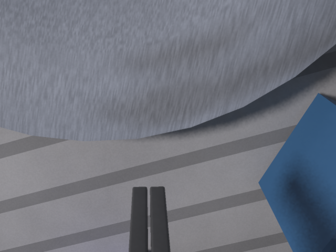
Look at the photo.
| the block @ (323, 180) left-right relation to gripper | right |
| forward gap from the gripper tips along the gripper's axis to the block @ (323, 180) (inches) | 0.8 |
